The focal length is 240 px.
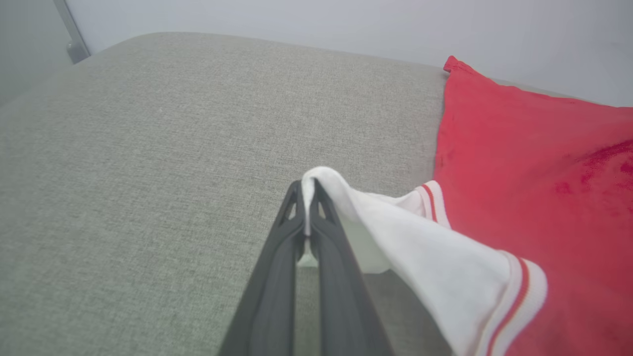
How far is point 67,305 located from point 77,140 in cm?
13.8

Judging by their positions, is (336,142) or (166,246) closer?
(166,246)

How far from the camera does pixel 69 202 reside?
0.154 metres

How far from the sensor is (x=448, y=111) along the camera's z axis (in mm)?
267

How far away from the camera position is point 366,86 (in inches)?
11.46

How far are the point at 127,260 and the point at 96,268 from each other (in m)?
0.017

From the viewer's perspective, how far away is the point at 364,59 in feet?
1.196

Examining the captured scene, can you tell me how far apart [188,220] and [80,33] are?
0.832m

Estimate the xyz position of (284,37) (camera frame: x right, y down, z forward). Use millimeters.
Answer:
(-73, -304, 547)

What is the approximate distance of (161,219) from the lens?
0.153m

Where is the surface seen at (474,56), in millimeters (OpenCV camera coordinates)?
(348, -252, 518)

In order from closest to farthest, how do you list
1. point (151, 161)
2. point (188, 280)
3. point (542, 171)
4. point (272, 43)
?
point (188, 280)
point (151, 161)
point (542, 171)
point (272, 43)

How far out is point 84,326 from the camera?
116mm

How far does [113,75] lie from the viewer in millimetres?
270

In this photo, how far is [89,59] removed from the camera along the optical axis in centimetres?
31.4

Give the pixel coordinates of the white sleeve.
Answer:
(410,247)

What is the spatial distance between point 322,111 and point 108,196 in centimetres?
18.7

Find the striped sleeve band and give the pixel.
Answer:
[514, 291]

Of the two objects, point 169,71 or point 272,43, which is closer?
point 169,71
